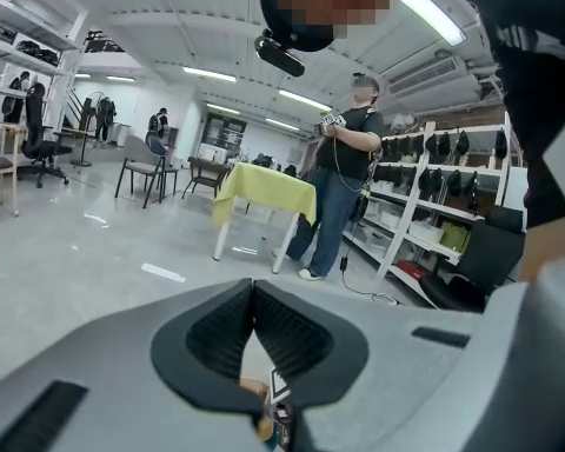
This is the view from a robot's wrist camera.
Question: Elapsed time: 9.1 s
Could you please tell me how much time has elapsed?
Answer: The elapsed time is 9.1 s.

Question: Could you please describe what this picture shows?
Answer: A gripper's dark jaws fill the foreground of a wide-angle view of a bright workshop-like room, where a person in a dark T-shirt and jeans stands beside a table with a yellow-green cloth, near white shelves.

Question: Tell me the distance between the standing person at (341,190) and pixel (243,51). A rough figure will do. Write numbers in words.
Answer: three hundred thirty-five centimetres

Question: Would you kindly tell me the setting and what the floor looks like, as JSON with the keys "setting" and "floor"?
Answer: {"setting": "large indoor workspace", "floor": "shiny pale grey"}

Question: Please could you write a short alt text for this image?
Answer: A gripper's view of a large indoor workspace with people, chairs, shelves and a cloth-covered table.

